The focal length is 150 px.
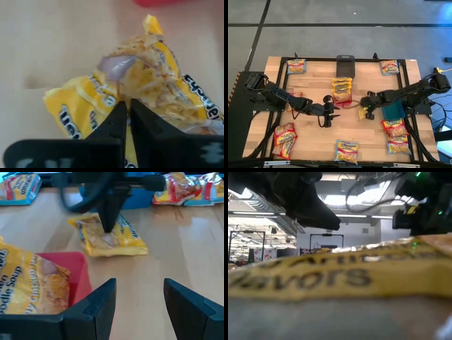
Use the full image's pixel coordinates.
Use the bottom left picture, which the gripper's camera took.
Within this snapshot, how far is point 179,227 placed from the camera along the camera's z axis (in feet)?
1.07

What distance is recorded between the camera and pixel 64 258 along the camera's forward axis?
8.89 inches

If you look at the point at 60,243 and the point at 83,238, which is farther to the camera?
the point at 60,243

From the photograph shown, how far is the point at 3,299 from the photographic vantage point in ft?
0.56

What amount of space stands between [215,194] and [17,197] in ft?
1.77

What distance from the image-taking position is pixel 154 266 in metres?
0.27

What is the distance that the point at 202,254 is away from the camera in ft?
0.88

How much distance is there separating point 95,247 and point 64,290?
0.293 feet

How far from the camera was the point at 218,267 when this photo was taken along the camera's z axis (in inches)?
9.68

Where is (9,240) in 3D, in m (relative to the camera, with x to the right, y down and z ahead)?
(-0.234, -0.036, 0.366)

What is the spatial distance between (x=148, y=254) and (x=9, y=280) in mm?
215

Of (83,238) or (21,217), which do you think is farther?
(21,217)

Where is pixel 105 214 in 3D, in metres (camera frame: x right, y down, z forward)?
(-0.011, -0.068, 0.251)

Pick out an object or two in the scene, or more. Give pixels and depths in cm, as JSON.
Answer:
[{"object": "red bin", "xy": [75, 267], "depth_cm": 23.3}]

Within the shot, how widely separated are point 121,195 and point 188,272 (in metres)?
0.17

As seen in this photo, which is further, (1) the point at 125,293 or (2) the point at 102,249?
(2) the point at 102,249

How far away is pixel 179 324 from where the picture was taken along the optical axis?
78 mm

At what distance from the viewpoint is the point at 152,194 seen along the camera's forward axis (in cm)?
36.7
